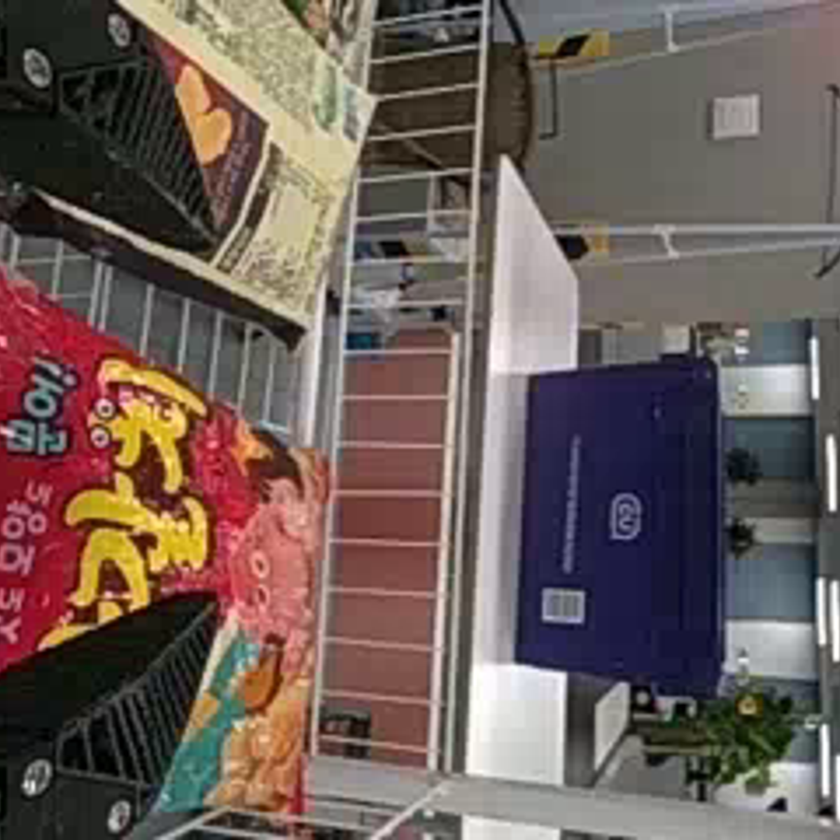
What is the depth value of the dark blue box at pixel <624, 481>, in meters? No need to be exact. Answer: 1.24 meters
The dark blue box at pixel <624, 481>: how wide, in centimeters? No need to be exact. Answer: 33 centimeters
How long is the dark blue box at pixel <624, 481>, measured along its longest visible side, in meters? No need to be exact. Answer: 0.49 meters
